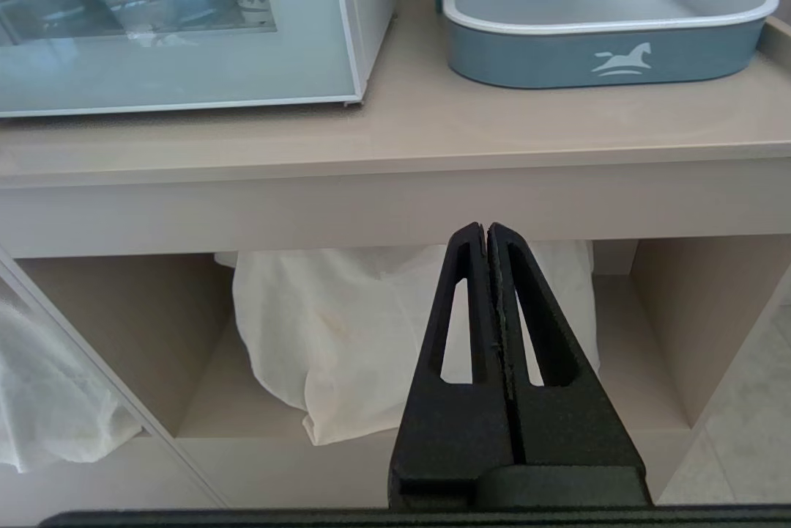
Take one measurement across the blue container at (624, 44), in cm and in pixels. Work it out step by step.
Real size ≈ 31.4 cm
Endpoints: (448, 44), (756, 44)
Apparent size = 756 − 448 = 308 px
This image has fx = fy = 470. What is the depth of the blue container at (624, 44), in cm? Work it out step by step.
Depth = focal length × real size ÷ apparent size = 470 × 31.4 ÷ 308 = 47.9 cm
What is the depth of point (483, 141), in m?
0.410
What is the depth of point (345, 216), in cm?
44.5
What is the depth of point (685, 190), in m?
0.422
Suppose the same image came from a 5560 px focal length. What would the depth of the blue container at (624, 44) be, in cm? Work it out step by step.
Depth = focal length × real size ÷ apparent size = 5560 × 31.4 ÷ 308 = 566.8 cm
